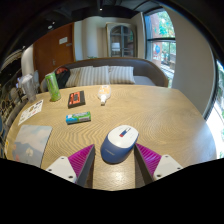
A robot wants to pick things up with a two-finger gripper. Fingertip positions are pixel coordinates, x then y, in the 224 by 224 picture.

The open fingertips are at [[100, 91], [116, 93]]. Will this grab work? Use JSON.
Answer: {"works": false, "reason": "finger_hits_object"}

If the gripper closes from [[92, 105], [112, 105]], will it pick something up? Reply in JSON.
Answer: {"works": false, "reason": "off_balance"}

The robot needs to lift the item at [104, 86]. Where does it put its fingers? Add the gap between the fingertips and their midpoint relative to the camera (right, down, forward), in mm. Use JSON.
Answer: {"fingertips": [[95, 95], [112, 95]], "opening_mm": 79, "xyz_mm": [-36, -76, 396]}

